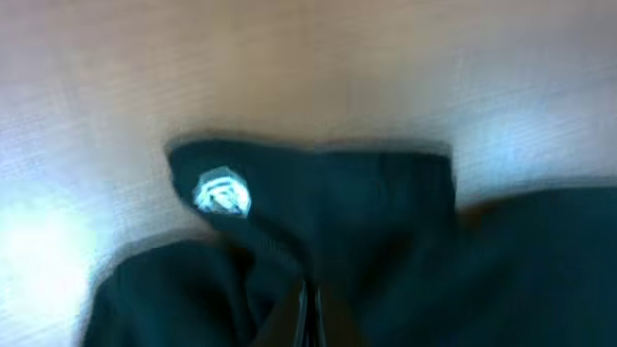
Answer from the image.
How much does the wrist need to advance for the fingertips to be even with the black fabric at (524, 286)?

~6.9 centimeters

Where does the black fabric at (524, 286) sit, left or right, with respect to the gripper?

right

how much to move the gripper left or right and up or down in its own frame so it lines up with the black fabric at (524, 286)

right 11.8 centimeters, down 6.9 centimeters

